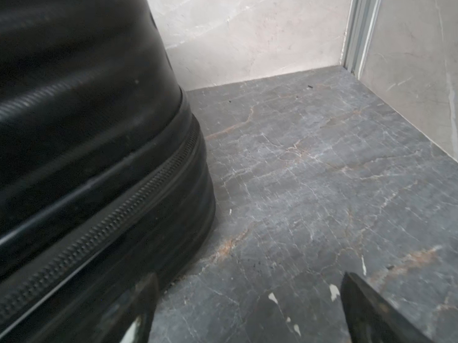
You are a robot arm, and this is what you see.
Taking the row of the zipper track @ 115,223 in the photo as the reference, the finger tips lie below it.
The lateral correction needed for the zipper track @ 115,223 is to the left.
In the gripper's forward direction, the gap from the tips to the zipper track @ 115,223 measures 1.8cm.
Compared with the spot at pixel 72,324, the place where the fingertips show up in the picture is higher.
